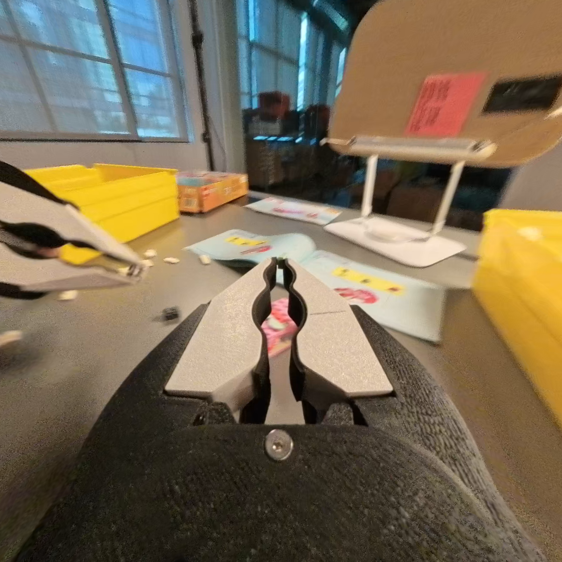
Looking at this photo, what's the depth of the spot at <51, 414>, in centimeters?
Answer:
~16.6 cm
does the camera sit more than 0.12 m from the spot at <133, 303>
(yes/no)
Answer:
yes
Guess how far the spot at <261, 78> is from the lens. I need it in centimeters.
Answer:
~399.0 cm
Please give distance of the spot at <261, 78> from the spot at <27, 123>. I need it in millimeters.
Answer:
~3380 mm
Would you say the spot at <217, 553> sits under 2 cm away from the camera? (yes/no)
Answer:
no
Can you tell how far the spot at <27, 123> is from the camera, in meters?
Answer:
~2.068 m
